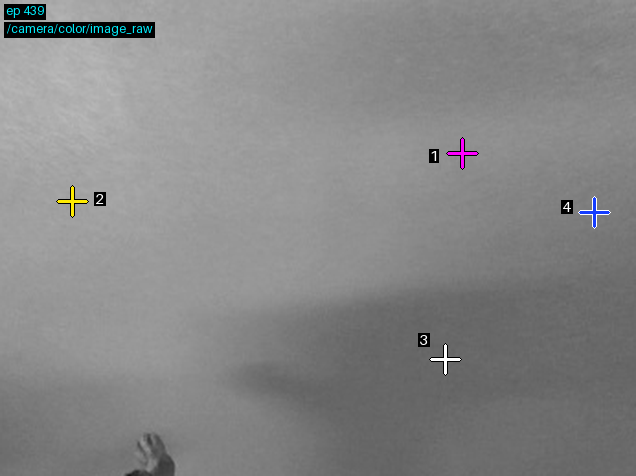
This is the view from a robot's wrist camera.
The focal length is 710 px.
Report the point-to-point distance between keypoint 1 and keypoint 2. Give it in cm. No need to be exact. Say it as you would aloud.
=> Twelve centimetres.
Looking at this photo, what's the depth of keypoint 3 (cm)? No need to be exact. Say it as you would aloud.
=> Twenty-three centimetres.
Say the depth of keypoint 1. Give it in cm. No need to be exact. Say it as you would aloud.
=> Twenty-two centimetres.
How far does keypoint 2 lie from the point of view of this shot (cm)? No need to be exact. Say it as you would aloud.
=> Twenty-two centimetres.
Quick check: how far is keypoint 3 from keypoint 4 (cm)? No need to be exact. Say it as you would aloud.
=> Six centimetres.
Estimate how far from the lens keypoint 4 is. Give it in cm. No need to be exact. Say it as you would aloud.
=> Twenty-two centimetres.
